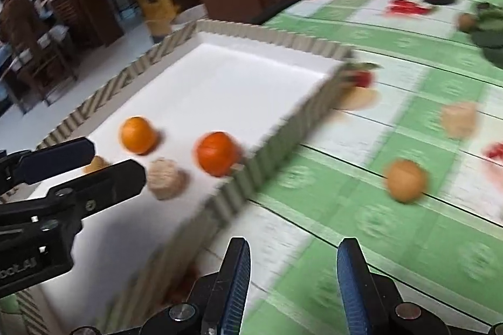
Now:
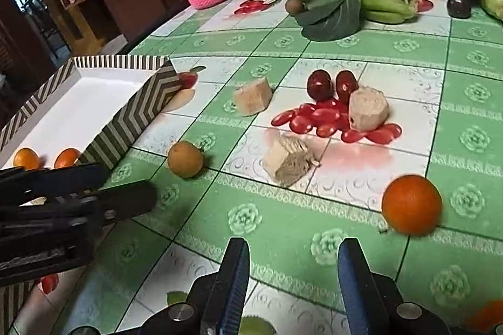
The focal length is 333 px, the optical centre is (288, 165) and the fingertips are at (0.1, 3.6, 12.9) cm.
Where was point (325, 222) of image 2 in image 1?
out of view
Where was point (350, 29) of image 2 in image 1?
out of view
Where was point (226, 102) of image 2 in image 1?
[423, 116]
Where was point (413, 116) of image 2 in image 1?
out of view
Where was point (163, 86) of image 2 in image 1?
[342, 80]
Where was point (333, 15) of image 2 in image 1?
out of view
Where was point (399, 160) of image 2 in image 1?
out of view
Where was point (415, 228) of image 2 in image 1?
out of view
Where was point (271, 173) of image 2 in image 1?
[501, 214]
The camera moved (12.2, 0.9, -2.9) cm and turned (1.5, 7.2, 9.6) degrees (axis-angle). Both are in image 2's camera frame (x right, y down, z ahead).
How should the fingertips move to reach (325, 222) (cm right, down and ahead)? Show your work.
In image 1: out of view, so can't triangulate
Depth by eye ≈ 18.5 cm
Right of the camera = (x − centre x) × depth / focal length = (325 − 288) × 18.5 / 333 = 2.1 cm
Down from the camera = (y − centre y) × depth / focal length = (222 − 165) × 18.5 / 333 = 3.2 cm
Offset = (right, down, depth) − fingertips = (2.1, 3.2, 18.5) − (0.1, 3.6, 12.9) = (2.0, -0.4, 5.6) cm
Would closing now pinch that exact spot? no
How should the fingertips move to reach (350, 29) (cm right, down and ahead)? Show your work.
In image 1: out of view, so can't triangulate
Depth by eye ≈ 30.6 cm
Right of the camera ≈ 6.1 cm
Down from the camera ≈ -13.5 cm
Offset = (right, down, depth) − fingertips = (6.1, -13.5, 30.6) − (0.1, 3.6, 12.9) = (6.0, -17.1, 17.7) cm
Would closing now pinch that exact spot? no
